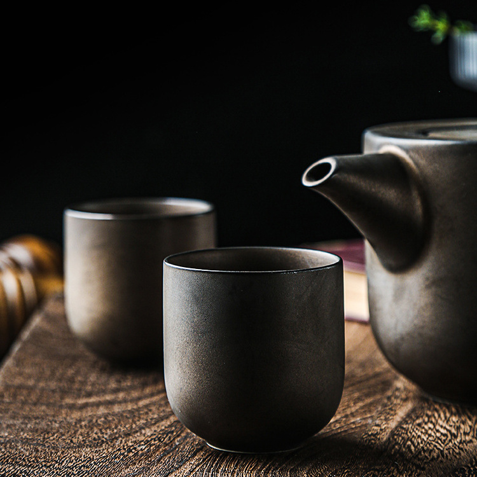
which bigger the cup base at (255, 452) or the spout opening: cup base
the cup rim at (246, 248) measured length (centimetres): 7
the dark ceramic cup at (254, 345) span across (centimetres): 7
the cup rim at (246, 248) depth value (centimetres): 44
